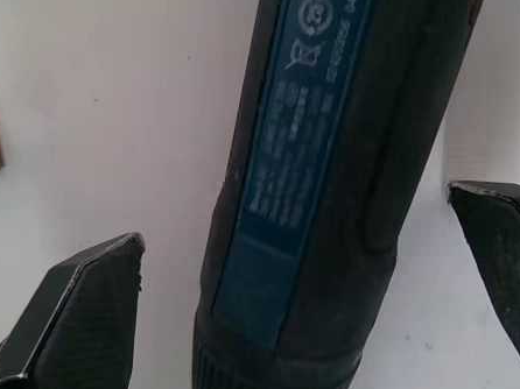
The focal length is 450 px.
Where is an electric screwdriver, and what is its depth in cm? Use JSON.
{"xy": [370, 7], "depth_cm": 6.9}
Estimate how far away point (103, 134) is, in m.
0.11
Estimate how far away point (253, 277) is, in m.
0.08
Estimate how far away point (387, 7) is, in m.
0.07
